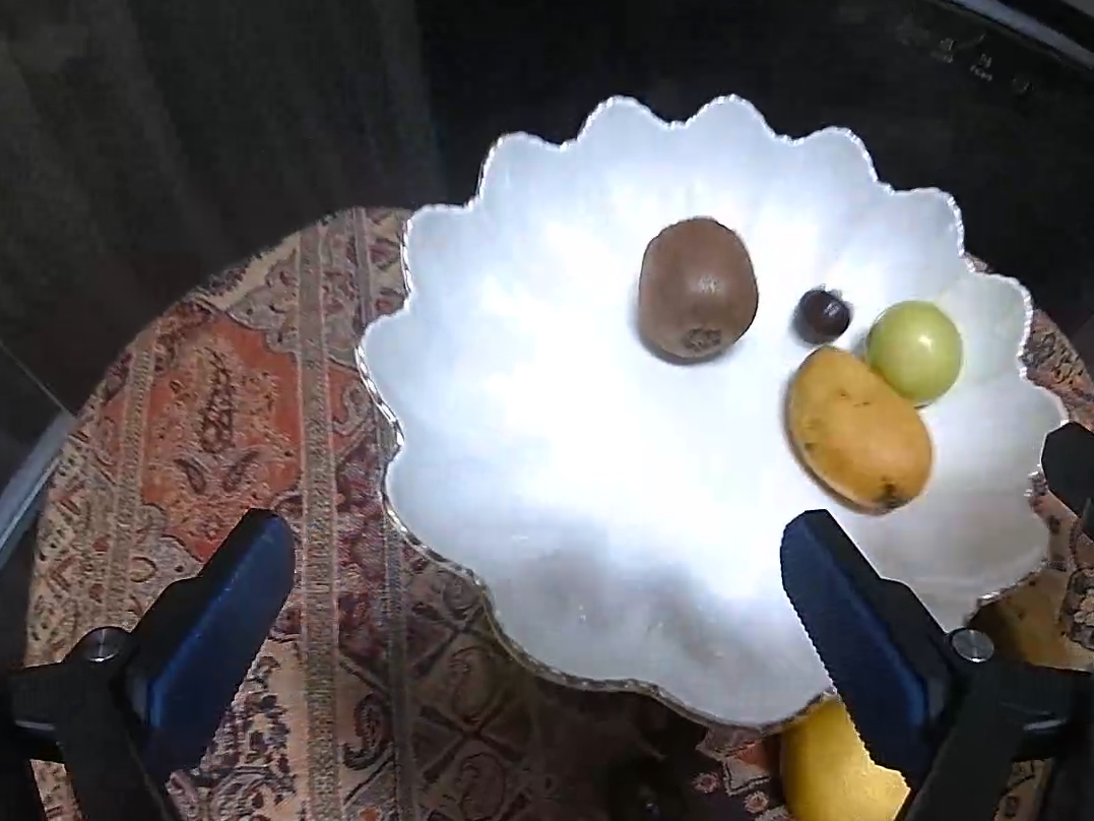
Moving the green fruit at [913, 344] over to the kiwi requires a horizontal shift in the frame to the left.
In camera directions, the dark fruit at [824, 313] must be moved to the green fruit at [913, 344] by 28 millimetres right, 14 millimetres down and 35 millimetres back.
